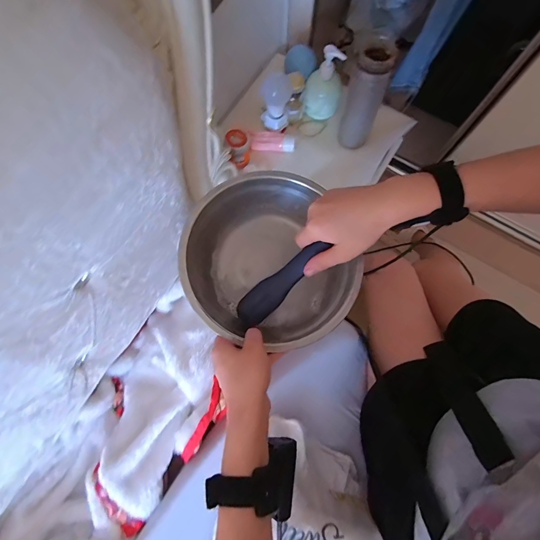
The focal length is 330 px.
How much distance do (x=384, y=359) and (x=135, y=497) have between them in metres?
0.411

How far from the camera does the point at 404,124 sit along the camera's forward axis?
747mm

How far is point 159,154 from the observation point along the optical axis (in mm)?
353

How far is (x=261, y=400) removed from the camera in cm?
31.7

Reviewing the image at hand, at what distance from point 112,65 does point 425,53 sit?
741 mm

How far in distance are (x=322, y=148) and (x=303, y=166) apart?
5.4cm

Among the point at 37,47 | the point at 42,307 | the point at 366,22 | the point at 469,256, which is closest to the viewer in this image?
the point at 37,47

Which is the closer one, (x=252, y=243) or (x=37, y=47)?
(x=37, y=47)

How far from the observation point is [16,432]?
39.6cm

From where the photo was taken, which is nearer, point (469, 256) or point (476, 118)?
point (476, 118)

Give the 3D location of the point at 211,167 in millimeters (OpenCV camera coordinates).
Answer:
(-93, -162, 520)

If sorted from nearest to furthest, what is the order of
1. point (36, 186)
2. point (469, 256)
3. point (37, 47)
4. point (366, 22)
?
point (37, 47) → point (36, 186) → point (366, 22) → point (469, 256)

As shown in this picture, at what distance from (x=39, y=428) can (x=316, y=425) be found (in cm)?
37.6

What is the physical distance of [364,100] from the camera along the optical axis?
62.9cm

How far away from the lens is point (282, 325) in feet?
1.455

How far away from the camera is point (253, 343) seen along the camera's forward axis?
1.172 feet

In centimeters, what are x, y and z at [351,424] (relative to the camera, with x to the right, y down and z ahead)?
(12.5, 23.8, 50.6)

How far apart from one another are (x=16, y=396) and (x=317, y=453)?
1.273ft

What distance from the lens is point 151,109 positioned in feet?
1.049

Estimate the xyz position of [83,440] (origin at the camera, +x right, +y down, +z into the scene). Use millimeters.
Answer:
(-311, 284, 548)

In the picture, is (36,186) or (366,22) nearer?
(36,186)

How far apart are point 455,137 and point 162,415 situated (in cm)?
121.4

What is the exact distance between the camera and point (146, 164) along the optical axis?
347 millimetres
